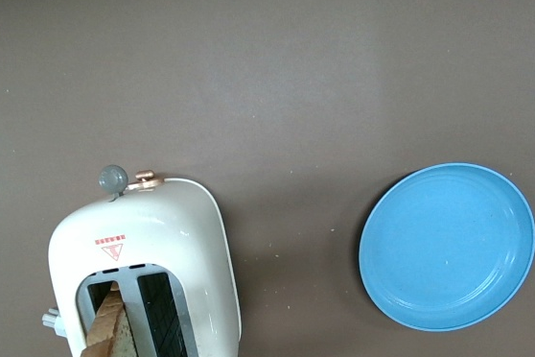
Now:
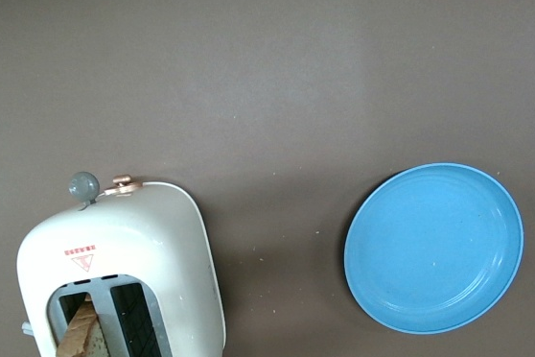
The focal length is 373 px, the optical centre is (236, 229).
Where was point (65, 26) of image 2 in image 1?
[92, 27]
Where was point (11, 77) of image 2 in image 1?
[38, 75]
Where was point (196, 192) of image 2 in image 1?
[214, 189]
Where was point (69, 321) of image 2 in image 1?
[97, 309]
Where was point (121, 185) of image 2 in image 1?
[143, 180]
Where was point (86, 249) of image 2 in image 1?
[116, 238]
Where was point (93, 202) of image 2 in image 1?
[121, 194]
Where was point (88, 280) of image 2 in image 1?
[117, 269]
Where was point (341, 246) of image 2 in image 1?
[356, 244]
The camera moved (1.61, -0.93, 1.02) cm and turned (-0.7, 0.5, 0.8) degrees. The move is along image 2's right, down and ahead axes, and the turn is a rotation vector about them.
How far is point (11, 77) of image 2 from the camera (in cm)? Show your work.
In image 1: (38, 75)
Lens distortion: small
Without the rotation = (38, 75) rotated by (0.7, -0.5, -0.8) degrees = (31, 72)
Disparity in x = 31 - 11 = 20 px
Pixels from centre = 31 - 236 = -205 px
Depth = (focal length · move right - pixels from centre · move ahead) / disparity = (373 · 1.61 - (-205) · 1.02) / 20 = (600.53 - (-209.1)) / 20 = 809.63 / 20 = 40.5 cm
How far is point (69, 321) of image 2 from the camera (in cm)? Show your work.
In image 1: (97, 309)
Lens distortion: small
Without the rotation = (97, 309) rotated by (0.7, -0.5, -0.8) degrees = (95, 306)
Disparity in x = 95 - 69 = 26 px
Pixels from centre = 95 - 236 = -141 px
Depth = (focal length · move right - pixels from centre · move ahead) / disparity = (373 · 1.61 - (-141) · 1.02) / 26 = (600.53 - (-143.82)) / 26 = 744.35 / 26 = 28.6 cm
